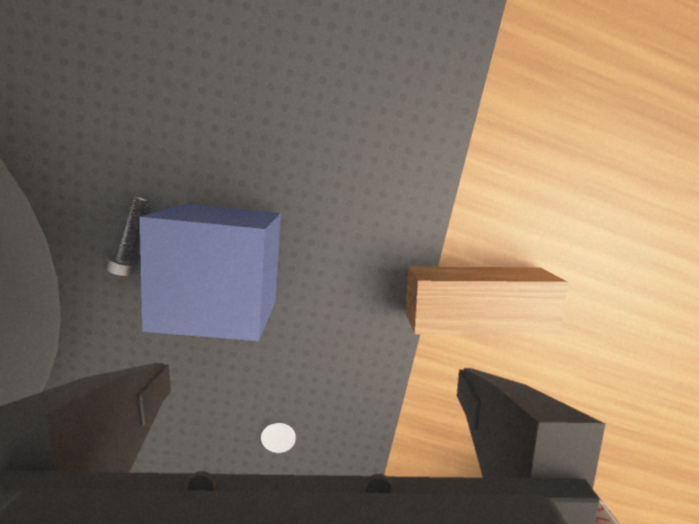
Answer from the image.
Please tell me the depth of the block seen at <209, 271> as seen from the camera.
About 193mm.
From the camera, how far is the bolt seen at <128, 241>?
About 235mm.
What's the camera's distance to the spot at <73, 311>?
About 255mm.
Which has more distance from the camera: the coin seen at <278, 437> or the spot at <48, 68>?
The coin seen at <278, 437>.
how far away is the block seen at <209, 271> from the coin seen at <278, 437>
About 149mm.
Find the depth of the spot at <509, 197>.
About 248mm.
